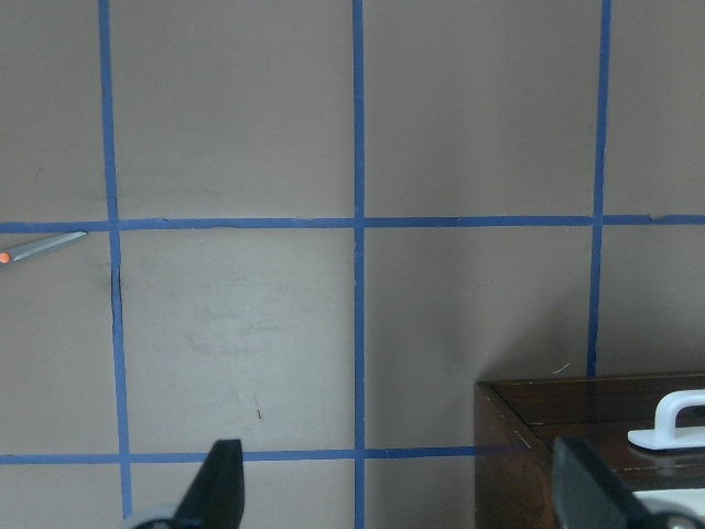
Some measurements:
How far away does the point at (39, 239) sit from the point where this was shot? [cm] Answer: The depth is 49.8cm.
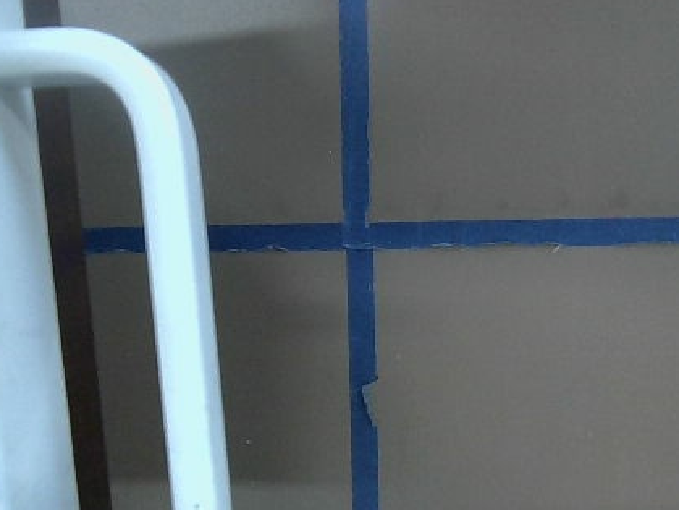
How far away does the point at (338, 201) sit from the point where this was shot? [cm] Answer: The depth is 27.2cm.
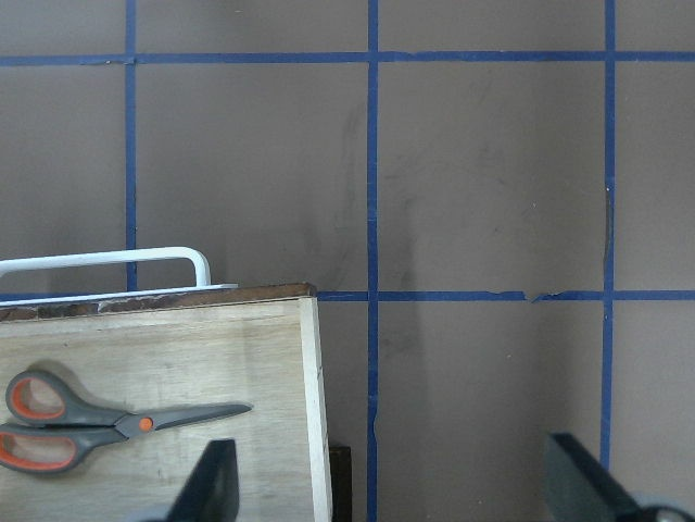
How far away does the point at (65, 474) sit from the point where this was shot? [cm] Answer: The depth is 39.0cm.
